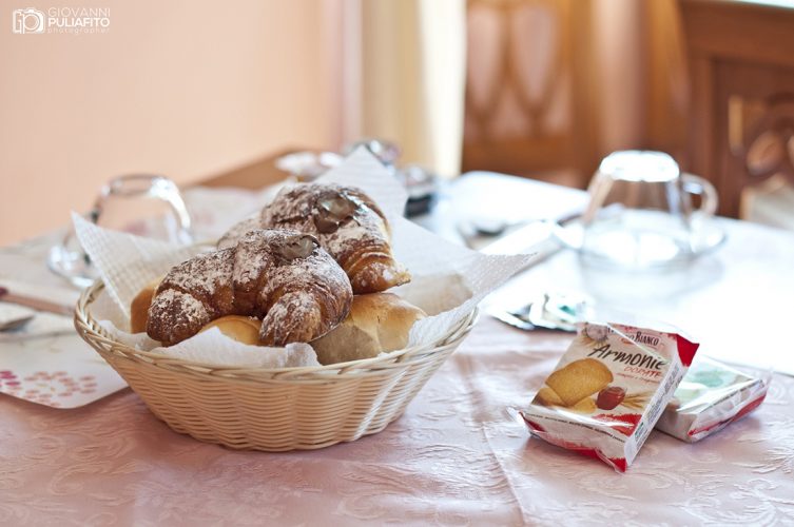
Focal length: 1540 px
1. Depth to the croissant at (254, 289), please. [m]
From the viewpoint of this photo, the croissant at (254, 289) is 0.924 m away.
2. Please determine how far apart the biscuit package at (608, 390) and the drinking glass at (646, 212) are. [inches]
The segment joining the biscuit package at (608, 390) and the drinking glass at (646, 212) has a length of 15.6 in.
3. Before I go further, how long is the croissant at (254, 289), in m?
At its longest, the croissant at (254, 289) measures roughly 0.117 m.
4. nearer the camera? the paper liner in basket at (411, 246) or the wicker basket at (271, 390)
Of the paper liner in basket at (411, 246) and the wicker basket at (271, 390), the camera is closer to the wicker basket.
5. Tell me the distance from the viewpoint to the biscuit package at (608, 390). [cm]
Looking through the camera, the biscuit package at (608, 390) is about 94.5 cm away.
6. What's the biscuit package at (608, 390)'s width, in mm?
The real-world width of the biscuit package at (608, 390) is close to 74 mm.
